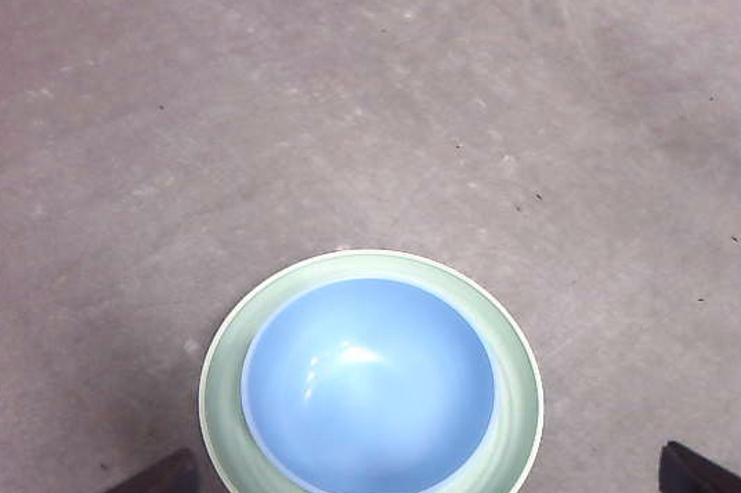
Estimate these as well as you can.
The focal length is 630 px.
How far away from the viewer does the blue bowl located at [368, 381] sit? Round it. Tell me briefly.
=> Looking through the camera, the blue bowl located at [368, 381] is about 0.39 metres away.
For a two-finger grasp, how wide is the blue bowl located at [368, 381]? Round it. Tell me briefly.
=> The real width of the blue bowl located at [368, 381] is roughly 0.14 metres.
